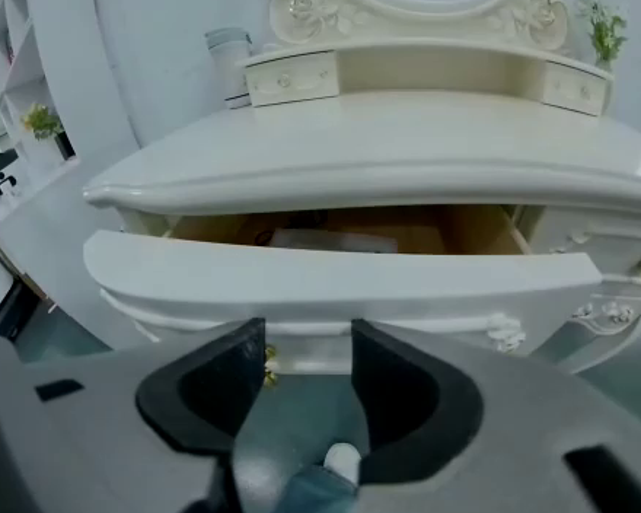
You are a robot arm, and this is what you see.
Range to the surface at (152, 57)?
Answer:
About 376 mm.
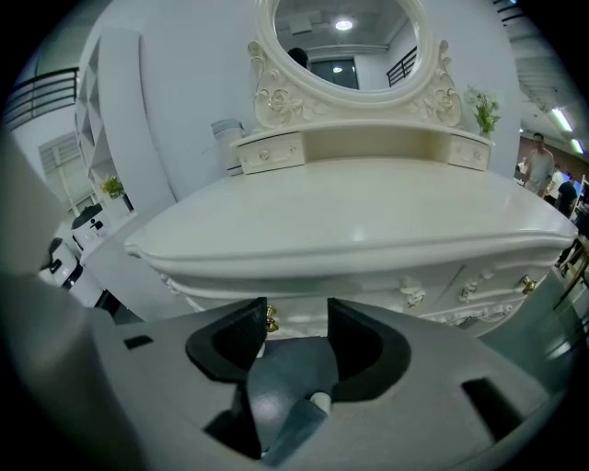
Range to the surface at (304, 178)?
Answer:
About 175 mm.
